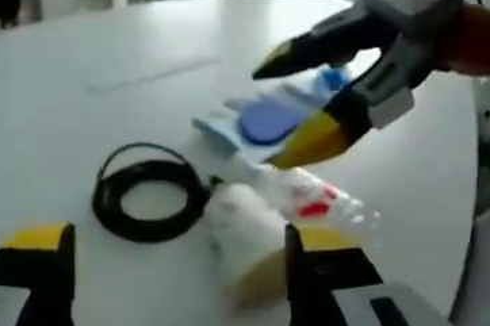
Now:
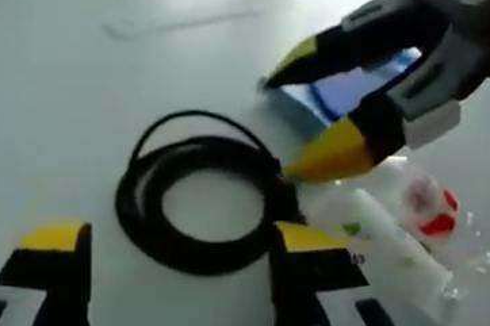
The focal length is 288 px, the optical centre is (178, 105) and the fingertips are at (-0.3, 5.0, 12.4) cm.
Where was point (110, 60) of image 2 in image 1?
[93, 110]
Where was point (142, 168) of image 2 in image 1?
[107, 184]
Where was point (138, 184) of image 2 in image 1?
[104, 197]
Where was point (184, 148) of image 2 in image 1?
[140, 169]
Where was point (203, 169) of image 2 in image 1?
[153, 185]
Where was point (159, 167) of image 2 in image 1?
[119, 183]
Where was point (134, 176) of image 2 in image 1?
[102, 191]
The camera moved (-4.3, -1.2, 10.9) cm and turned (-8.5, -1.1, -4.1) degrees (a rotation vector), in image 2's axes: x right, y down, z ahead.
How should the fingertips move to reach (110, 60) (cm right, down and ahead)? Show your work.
In image 1: (93, 110)
Lens distortion: too large to triangulate
Depth by eye ≈ 30.9 cm
Right of the camera ≈ -7.5 cm
Down from the camera ≈ -5.0 cm
From the fingertips = (right, down, depth) − fingertips = (-7.5, -5.0, 30.9) − (-0.3, 5.0, 12.4) = (-7.2, -10.0, 18.5) cm
Between the fingers? no
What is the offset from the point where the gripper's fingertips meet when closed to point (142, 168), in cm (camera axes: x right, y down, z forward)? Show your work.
In image 1: (107, 184)
Lens distortion: too large to triangulate
Depth by eye ≈ 18.8 cm
Right of the camera = (x − centre x) × depth ÷ focal length = (142 − 178) × 18.8 ÷ 288 = -2.4 cm
Down from the camera = (y − centre y) × depth ÷ focal length = (168 − 105) × 18.8 ÷ 288 = 4.1 cm
From the fingertips = (right, down, depth) − fingertips = (-2.4, 4.1, 18.8) − (-0.3, 5.0, 12.4) = (-2.1, -0.9, 6.4) cm
Between the fingers? no
